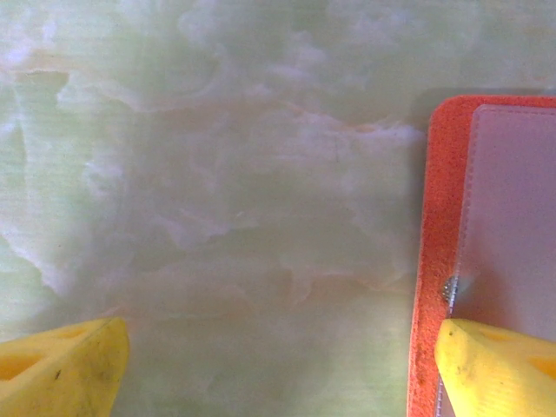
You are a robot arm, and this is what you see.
Q: What's the camera depth reading for the point at (512,98)?
1) 193 millimetres
2) 93 millimetres
3) 403 millimetres
A: 2
Q: How far is the point at (421,28) from the point at (529,171)?
1) 29 millimetres
2) 50 millimetres
A: 2
Q: Does the point at (529,171) fall at a range of less than 200 millimetres from the camera?
1) No
2) Yes
A: 2
Q: How far off is the point at (393,39) from whoever took this picture?
1) 96 millimetres
2) 181 millimetres
A: 1
Q: How far is the point at (501,66) from where the picture was taken?
1) 169 millimetres
2) 95 millimetres
A: 2
Q: What is the distance between the camera and the point at (53,206)?
1) 99 millimetres
2) 394 millimetres
3) 788 millimetres
4) 197 millimetres
A: 1
Q: Please tell me the depth of the point at (265,351) as seen from the camera.
1) 98 millimetres
2) 47 millimetres
A: 1
Q: how far between the point at (501,66) and the point at (265,351)
1) 49 millimetres
2) 105 millimetres
A: 2
